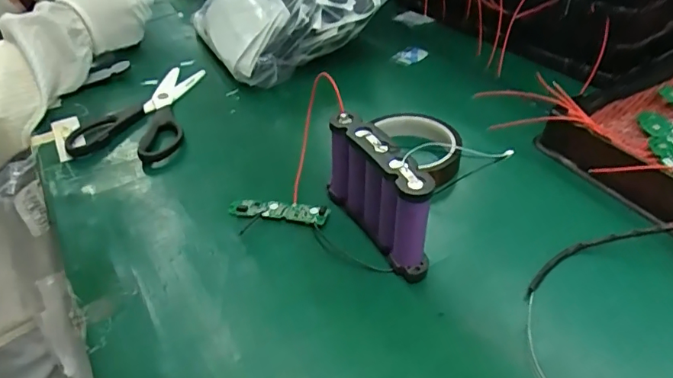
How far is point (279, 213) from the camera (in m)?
0.406
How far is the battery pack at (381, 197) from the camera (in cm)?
37.5
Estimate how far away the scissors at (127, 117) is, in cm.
53.5
